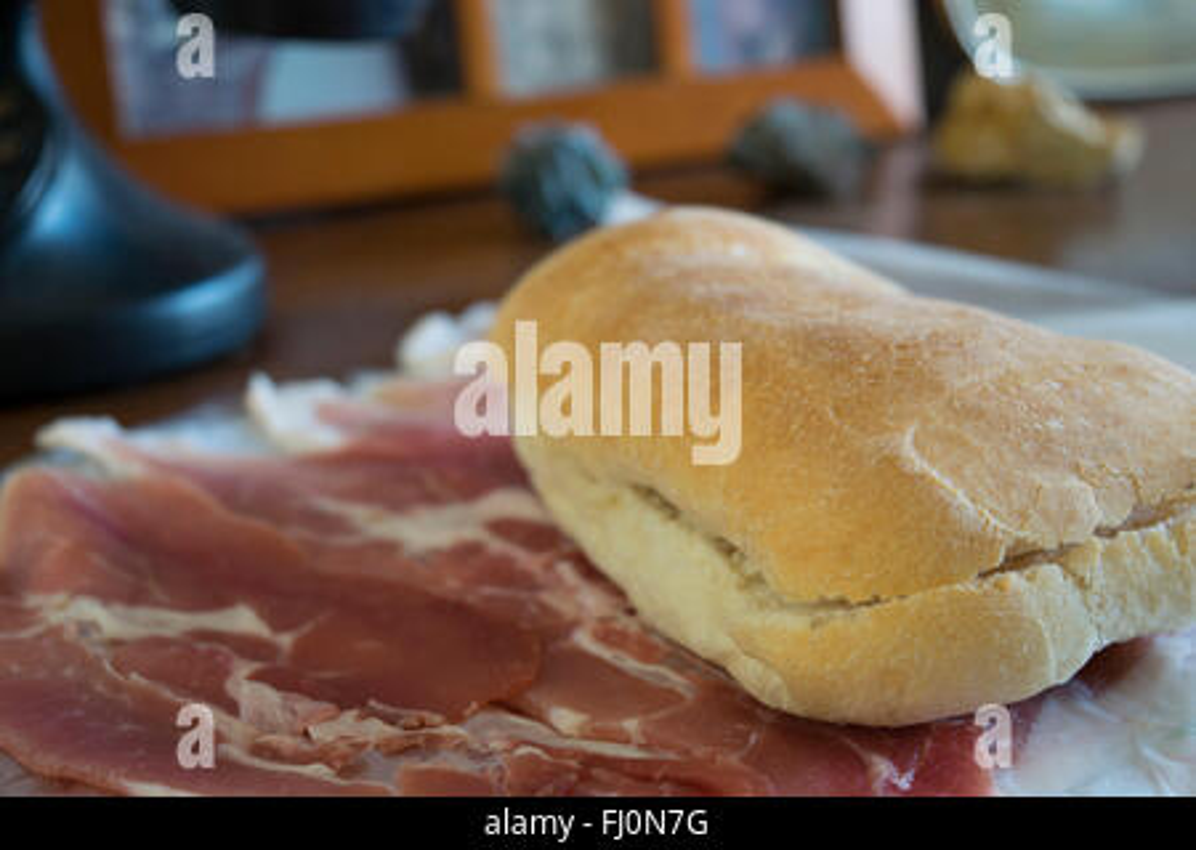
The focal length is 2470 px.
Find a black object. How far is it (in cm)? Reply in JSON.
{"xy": [803, 150], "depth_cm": 91.0}
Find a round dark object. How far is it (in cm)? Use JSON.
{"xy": [562, 179], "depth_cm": 86.9}
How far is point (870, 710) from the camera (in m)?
0.555
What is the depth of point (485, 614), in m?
0.610
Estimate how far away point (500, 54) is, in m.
0.943
